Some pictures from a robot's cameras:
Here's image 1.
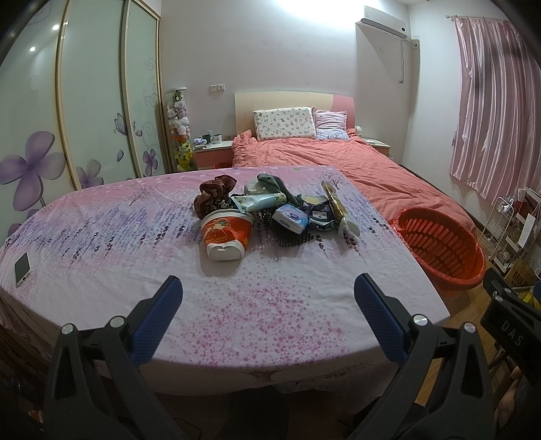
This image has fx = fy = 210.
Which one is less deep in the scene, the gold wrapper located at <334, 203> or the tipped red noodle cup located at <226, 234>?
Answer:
Comparing the gold wrapper located at <334, 203> with the tipped red noodle cup located at <226, 234>, the nearer to the camera is the tipped red noodle cup.
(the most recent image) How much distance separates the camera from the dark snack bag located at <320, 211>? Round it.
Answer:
The dark snack bag located at <320, 211> lies at roughly 38cm from the camera.
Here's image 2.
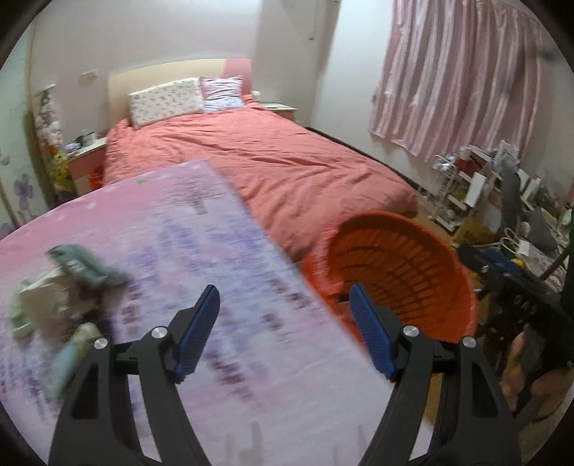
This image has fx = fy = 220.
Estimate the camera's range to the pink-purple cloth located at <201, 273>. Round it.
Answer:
The pink-purple cloth located at <201, 273> sits 22cm from the camera.
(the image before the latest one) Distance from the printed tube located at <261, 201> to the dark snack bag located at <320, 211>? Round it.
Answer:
The real-world distance between the dark snack bag located at <320, 211> and the printed tube located at <261, 201> is approximately 11cm.
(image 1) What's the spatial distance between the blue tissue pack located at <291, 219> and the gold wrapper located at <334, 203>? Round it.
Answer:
The direct distance between the blue tissue pack located at <291, 219> and the gold wrapper located at <334, 203> works out to 10cm.
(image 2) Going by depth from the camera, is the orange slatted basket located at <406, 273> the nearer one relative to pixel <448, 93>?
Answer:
yes
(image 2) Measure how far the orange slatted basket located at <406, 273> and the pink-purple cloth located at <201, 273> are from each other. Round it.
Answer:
The distance from the orange slatted basket located at <406, 273> to the pink-purple cloth located at <201, 273> is 38cm.
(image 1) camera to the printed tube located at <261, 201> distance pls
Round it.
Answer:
The printed tube located at <261, 201> is at a depth of 34cm.
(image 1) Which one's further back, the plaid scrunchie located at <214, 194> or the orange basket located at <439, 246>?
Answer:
Of the plaid scrunchie located at <214, 194> and the orange basket located at <439, 246>, the one farther from the camera is the orange basket.
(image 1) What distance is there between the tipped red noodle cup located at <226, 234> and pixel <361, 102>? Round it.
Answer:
As the crow flies, the tipped red noodle cup located at <226, 234> to pixel <361, 102> is 281cm.
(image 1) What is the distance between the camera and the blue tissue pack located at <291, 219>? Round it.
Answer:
The distance from the camera to the blue tissue pack located at <291, 219> is 33cm.
